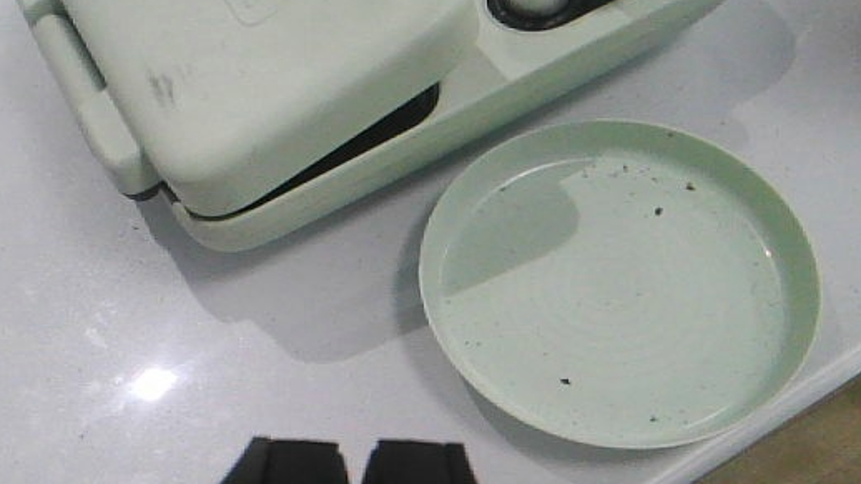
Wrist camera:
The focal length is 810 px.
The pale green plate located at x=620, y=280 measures 182 mm across.
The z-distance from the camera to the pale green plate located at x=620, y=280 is 406 mm.
